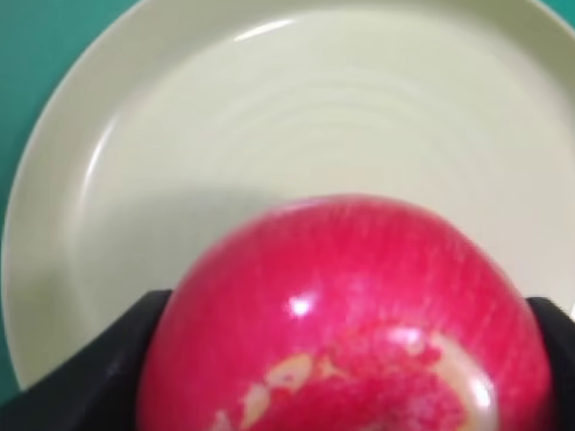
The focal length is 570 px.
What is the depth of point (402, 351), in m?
0.08
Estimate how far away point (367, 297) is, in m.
0.08
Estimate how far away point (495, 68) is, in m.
0.17
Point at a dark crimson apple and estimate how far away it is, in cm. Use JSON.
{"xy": [343, 331], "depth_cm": 7.6}
